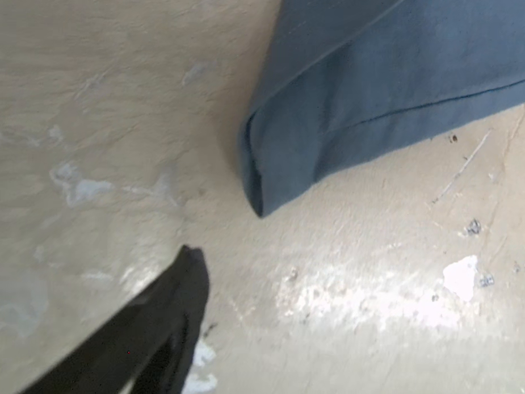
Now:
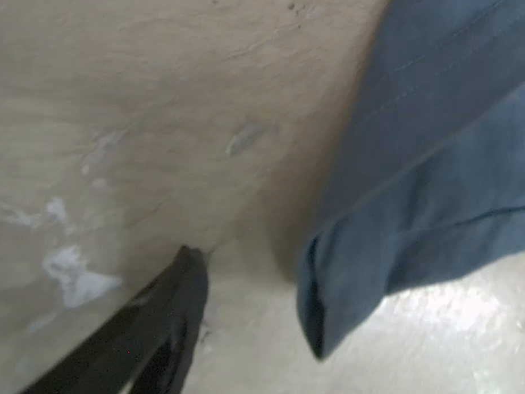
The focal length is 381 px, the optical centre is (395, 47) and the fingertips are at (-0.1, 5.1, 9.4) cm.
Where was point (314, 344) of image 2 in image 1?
[256, 206]
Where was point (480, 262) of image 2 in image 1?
[383, 149]
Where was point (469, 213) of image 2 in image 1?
[371, 113]
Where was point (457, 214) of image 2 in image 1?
[361, 115]
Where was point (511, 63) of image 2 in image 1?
out of view
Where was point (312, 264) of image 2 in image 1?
[249, 144]
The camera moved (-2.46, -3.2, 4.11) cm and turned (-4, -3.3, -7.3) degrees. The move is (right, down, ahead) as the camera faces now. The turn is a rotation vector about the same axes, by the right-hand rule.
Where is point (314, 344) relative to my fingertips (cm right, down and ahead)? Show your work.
Match in image 1: (256, 206)
Lens distortion: small
Without the rotation = (256, 206) rotated by (4, 3.3, 7.3) degrees = (267, 156)
Disparity in y = 156 - 344 = -188 px
Pixels from centre = 156 - 47 = 109 px
Depth = (focal length * move down - pixels from centre * move ahead) / disparity = (381 * (-3.2) - 109 * 4.11) / (-188) = (-1219.2 - 447.99) / (-188) = -1667.19 / (-188) = 8.9 cm
Right of the camera ~ -1.9 cm
Down from the camera ~ 6.5 cm
From the fingertips = (right, down, depth) - fingertips = (-1.9, 6.5, 8.9) - (-0.1, 5.1, 9.4) = (-1.8, 1.4, -0.5) cm
Between the fingers? maybe
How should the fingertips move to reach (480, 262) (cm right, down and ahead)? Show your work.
Match in image 1: (383, 149)
Lens distortion: small
Without the rotation = (383, 149) rotated by (4, 3.3, 7.3) degrees = (394, 120)
Disparity in y = 120 - 262 = -142 px
Pixels from centre = 120 - 47 = 73 px
Depth = (focal length * move down - pixels from centre * move ahead) / disparity = (381 * (-3.2) - 73 * 4.11) / (-142) = (-1219.2 - 300.03) / (-142) = -1519.23 / (-142) = 10.7 cm
Right of the camera ~ 2.4 cm
Down from the camera ~ 5.7 cm
From the fingertips = (right, down, depth) - fingertips = (2.4, 5.7, 10.7) - (-0.1, 5.1, 9.4) = (2.5, 0.6, 1.3) cm
Between the fingers? maybe
